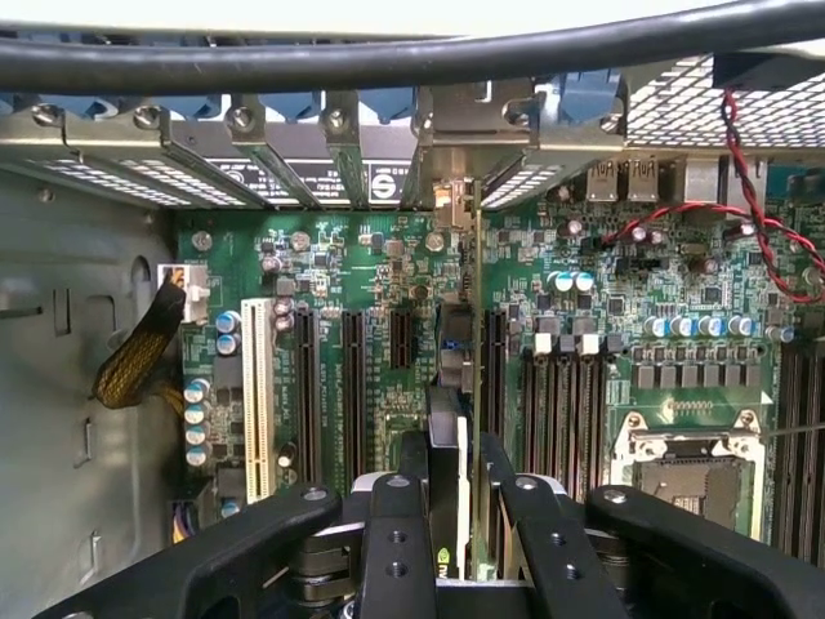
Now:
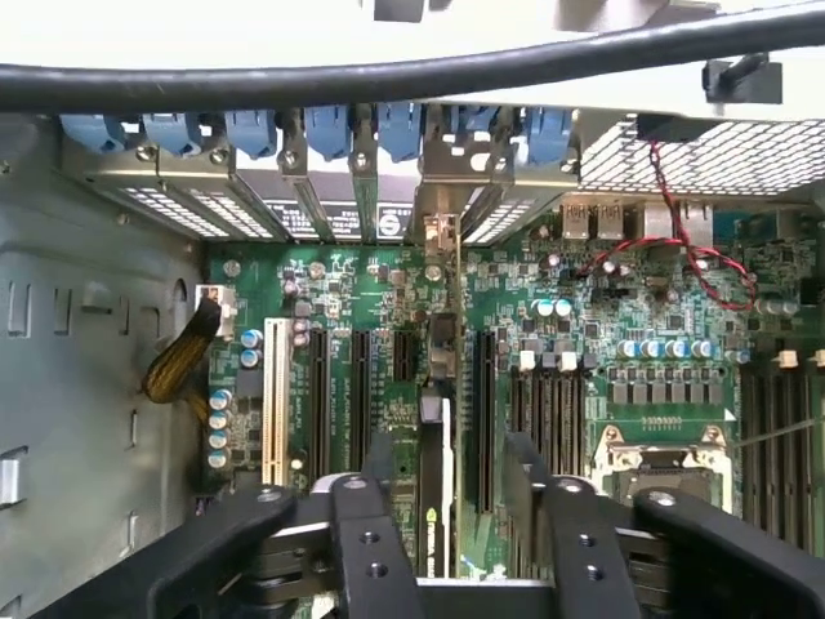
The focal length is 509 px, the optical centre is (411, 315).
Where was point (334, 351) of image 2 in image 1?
[323, 333]
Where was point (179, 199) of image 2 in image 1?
[110, 170]
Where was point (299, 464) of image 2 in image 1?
[288, 460]
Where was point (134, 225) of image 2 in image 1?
[64, 200]
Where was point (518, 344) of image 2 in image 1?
[532, 323]
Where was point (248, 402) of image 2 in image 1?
[228, 393]
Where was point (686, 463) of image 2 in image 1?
[715, 451]
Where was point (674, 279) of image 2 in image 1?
[712, 246]
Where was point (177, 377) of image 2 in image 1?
[131, 382]
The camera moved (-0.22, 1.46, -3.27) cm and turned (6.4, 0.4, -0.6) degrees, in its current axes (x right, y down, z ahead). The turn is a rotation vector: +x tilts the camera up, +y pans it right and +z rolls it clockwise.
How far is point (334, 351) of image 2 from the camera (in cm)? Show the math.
Match in image 1: (323, 333)
Lens distortion: small
Corrected for the turn = (323, 333) rotated by (-6.4, -0.4, 0.6) degrees = (318, 389)
Parallax in y = 389 − 351 = 38 px
Pixels from centre = 389 − 315 = 74 px
Depth = (focal length × move down − pixels from centre × move ahead) ÷ parallax = (509 × 1.46 − 74 × (-3.27)) ÷ 38 = (743.14 − (-241.98)) ÷ 38 = 985.12 ÷ 38 = 25.9 cm
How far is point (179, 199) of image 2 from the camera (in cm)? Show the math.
Match in image 1: (110, 170)
Lens distortion: small
Corrected for the turn = (110, 170) rotated by (-6.4, -0.4, 0.6) degrees = (114, 226)
Parallax in x = 114 − 179 = -65 px
Pixels from centre = 114 − 411 = -297 px
Depth = (focal length × move right − pixels from centre × move ahead) ÷ parallax = (509 × (-0.22) − (-297) × (-3.27)) ÷ (-65) = (-111.98 − 971.19) ÷ (-65) = -1083.17 ÷ (-65) = 16.7 cm
